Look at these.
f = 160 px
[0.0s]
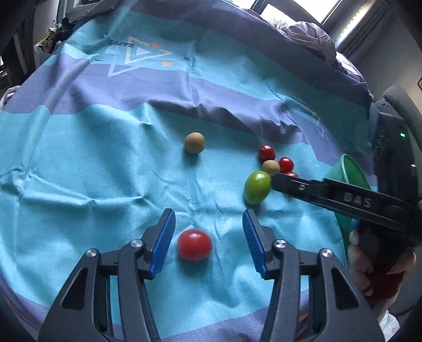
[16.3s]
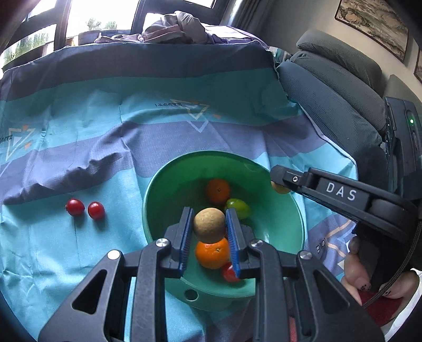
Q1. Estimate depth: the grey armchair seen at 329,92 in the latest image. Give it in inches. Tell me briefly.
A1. 21.6 inches or so.

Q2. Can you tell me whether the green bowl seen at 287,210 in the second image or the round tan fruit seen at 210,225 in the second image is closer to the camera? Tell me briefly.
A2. The round tan fruit, it seems.

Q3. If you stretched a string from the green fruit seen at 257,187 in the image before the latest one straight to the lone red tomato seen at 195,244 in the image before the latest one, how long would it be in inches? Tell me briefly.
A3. Around 3.9 inches, point to point.

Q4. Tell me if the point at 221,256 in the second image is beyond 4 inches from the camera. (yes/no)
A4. Yes

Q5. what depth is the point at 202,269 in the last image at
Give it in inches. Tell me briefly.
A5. The point at 202,269 in the last image sits about 7.3 inches away.

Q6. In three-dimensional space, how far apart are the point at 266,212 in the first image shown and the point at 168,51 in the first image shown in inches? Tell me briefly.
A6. Just about 17.2 inches.

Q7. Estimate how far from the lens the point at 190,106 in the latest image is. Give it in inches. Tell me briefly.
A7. The point at 190,106 in the latest image sits about 19.5 inches away.

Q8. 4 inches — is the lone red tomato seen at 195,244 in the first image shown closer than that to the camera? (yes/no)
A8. No

